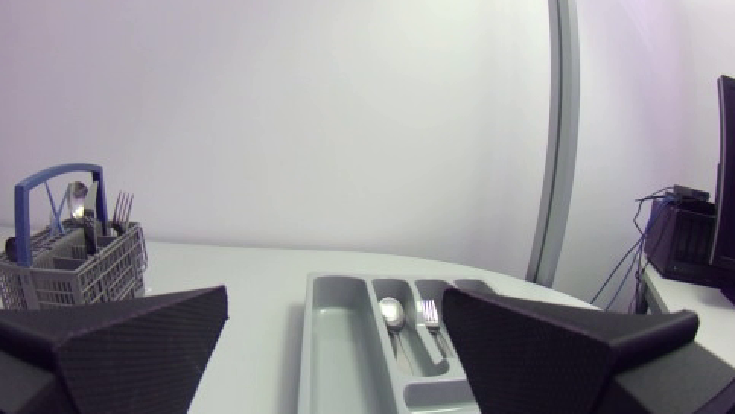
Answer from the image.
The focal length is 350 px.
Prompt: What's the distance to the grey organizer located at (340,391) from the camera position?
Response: 326mm

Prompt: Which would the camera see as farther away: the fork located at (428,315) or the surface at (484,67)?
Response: the surface at (484,67)

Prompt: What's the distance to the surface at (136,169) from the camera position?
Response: 690mm

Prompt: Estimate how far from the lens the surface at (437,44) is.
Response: 792mm

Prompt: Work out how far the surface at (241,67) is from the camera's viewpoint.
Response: 705mm

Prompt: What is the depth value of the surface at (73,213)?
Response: 353mm

